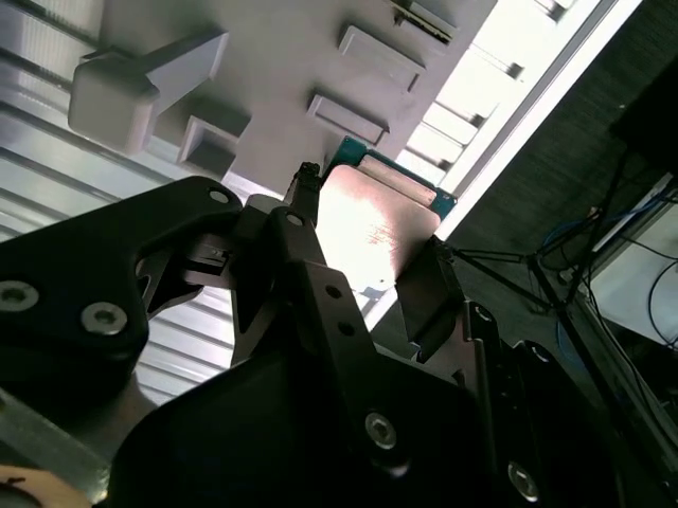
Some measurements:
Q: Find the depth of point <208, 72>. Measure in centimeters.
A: The estimated depth of point <208, 72> from the camera is 27.6 centimeters.
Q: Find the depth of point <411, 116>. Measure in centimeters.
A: The estimated depth of point <411, 116> from the camera is 29.7 centimeters.
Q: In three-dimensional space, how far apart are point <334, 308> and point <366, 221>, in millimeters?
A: The Euclidean distance from point <334, 308> to point <366, 221> measures 65 millimeters.
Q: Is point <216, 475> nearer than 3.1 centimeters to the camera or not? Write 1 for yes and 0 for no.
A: 0
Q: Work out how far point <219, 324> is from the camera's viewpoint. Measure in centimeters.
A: From the viewpoint of this photo, point <219, 324> is 43.3 centimeters away.
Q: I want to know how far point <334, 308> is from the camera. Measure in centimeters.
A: Point <334, 308> lies at roughly 8.2 centimeters from the camera.
